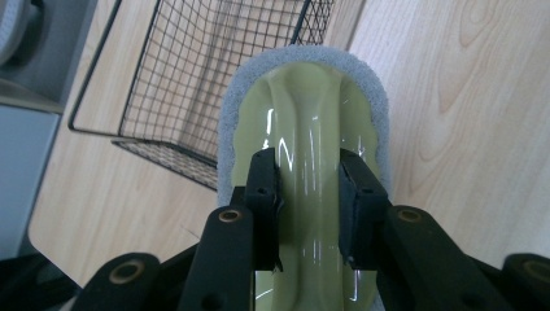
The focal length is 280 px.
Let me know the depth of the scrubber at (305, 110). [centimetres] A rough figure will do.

Looks like 10 cm.

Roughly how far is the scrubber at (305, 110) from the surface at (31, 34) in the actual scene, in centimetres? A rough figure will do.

The distance is about 203 cm.

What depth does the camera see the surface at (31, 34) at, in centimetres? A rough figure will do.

Depth: 150 cm.

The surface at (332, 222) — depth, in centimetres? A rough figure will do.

About 9 cm from the camera.

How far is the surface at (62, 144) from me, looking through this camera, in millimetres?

About 422 mm.

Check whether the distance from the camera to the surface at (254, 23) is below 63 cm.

yes

